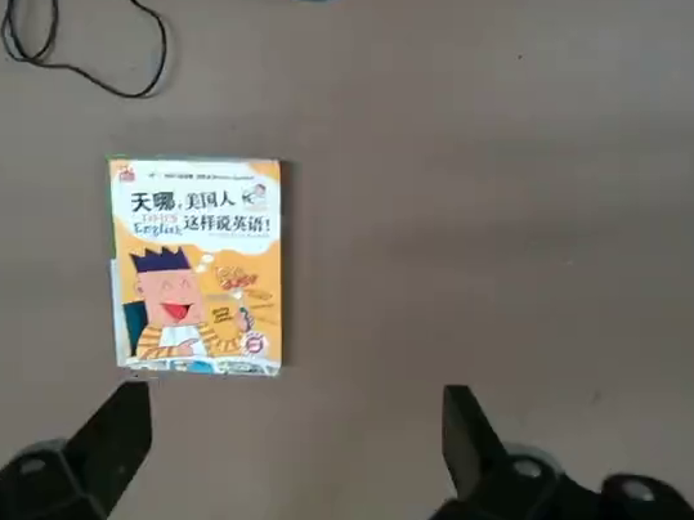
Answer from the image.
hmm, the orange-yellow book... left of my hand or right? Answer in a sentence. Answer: That's left.
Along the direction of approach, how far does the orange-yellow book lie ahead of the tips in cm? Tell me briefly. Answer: Still 37.1 cm.
